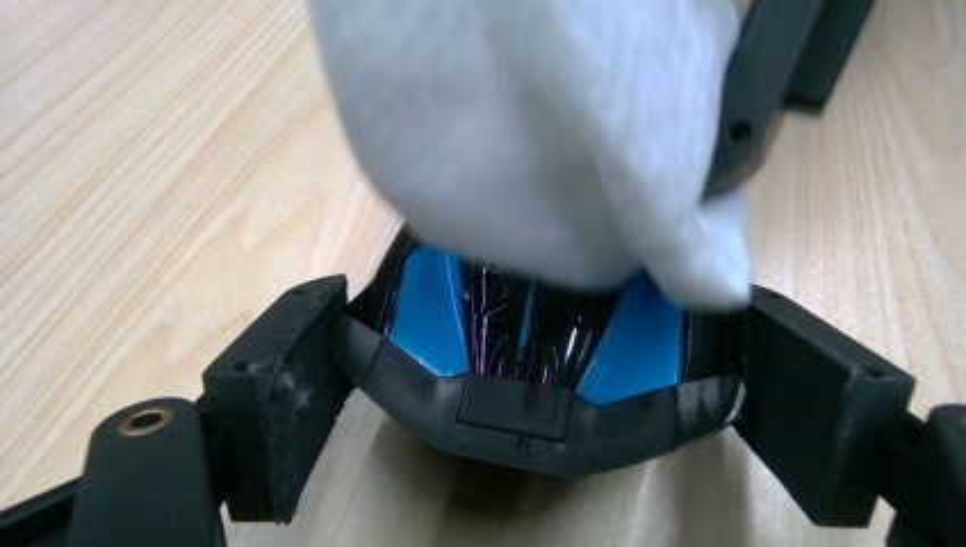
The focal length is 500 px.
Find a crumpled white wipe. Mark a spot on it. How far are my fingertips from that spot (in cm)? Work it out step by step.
Where the fingertips would meet: pixel (525, 306), depth ≈ 11.4 cm
Crumpled white wipe: pixel (536, 126), depth ≈ 6.1 cm
Ahead = object depth − fingertip depth = 6.1 − 11.4 = -5.3 cm
Right of the fingertips ≈ -0.3 cm
Down from the fingertips ≈ -2.6 cm
Total distance = √(ahead² + right² + down²) = √((-5.3)² + (-0.3)² + (-2.6)²) = 5.9 cm
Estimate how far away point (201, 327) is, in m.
0.13
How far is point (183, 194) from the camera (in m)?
0.16
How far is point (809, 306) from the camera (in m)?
0.12
